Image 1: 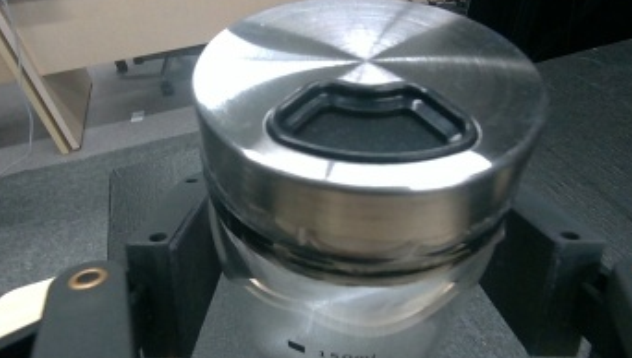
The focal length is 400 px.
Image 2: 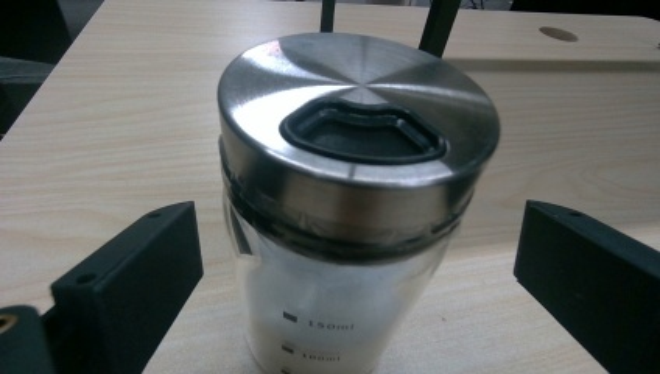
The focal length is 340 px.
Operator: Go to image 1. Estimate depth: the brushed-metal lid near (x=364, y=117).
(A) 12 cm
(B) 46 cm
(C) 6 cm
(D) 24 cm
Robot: (C) 6 cm
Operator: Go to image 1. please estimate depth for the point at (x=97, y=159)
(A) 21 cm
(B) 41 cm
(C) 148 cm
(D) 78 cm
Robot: (C) 148 cm
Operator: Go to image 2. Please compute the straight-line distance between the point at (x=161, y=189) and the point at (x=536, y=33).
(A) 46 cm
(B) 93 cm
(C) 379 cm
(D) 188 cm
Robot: (A) 46 cm
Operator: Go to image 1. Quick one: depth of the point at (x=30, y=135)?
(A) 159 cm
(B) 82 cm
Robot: (A) 159 cm
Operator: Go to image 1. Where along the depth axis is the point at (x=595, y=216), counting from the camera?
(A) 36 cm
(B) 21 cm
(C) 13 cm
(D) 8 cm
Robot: (B) 21 cm
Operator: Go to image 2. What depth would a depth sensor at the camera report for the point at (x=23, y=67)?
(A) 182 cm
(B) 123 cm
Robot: (B) 123 cm
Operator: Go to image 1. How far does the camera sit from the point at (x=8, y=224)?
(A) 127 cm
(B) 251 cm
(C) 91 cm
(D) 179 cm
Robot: (A) 127 cm
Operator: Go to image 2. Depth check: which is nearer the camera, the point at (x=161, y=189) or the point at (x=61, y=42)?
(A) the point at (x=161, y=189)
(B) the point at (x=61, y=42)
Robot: (A) the point at (x=161, y=189)
